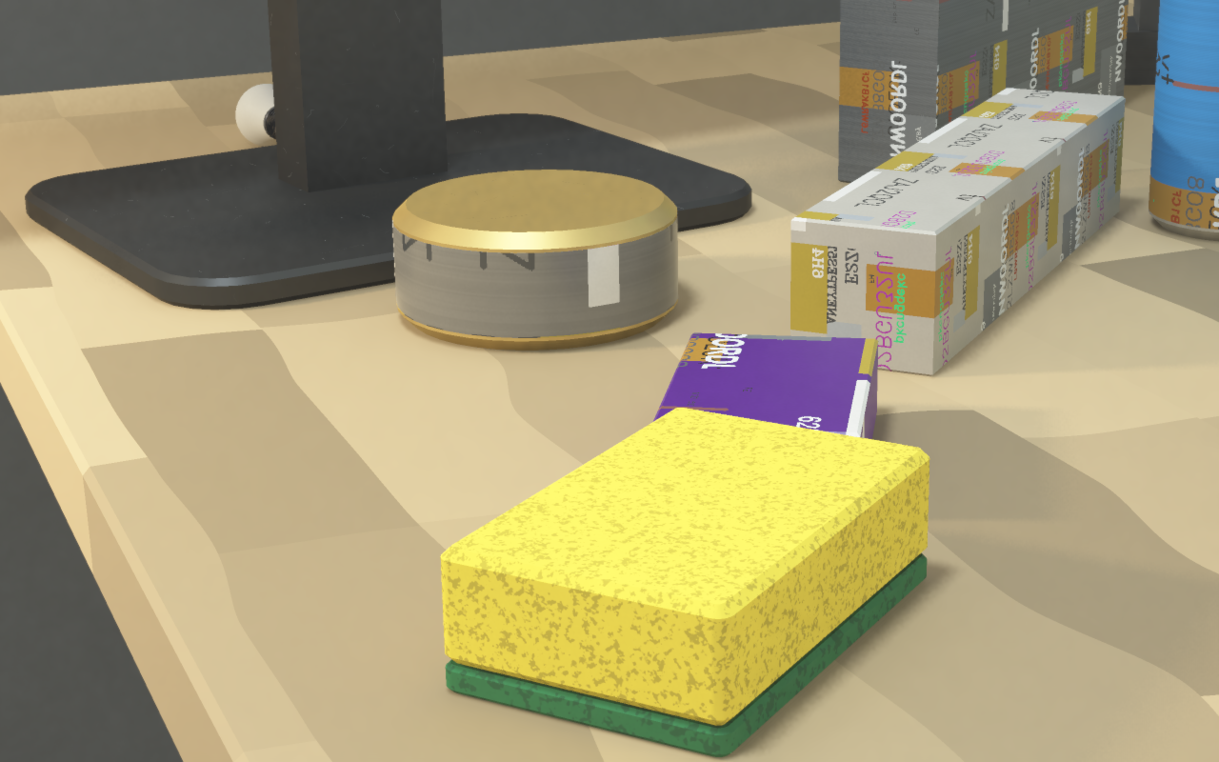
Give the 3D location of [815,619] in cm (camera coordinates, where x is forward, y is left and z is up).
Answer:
(45.7, -4.0, -4.7)

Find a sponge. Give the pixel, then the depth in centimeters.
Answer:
[687, 577], 43.6 centimeters

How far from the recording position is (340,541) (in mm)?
536

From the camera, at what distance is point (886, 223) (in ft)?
2.094

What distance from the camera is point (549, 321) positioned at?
664mm

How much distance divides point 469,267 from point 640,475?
18.9 centimetres

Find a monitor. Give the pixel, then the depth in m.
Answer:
(335, 169), 0.819 m

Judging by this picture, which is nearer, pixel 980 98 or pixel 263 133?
pixel 980 98

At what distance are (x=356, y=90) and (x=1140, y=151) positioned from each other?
0.303 meters

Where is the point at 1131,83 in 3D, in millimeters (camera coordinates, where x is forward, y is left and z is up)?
(1018, -228, 130)

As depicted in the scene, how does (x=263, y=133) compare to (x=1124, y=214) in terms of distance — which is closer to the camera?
(x=1124, y=214)

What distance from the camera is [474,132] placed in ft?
2.964

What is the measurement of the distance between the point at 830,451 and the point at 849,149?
0.369 meters

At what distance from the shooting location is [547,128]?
90.9 cm

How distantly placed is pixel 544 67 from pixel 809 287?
0.458m

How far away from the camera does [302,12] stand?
0.797 m

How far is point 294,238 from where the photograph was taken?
2.481 feet

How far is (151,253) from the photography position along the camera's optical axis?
29.19 inches

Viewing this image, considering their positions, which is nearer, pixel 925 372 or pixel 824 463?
pixel 824 463
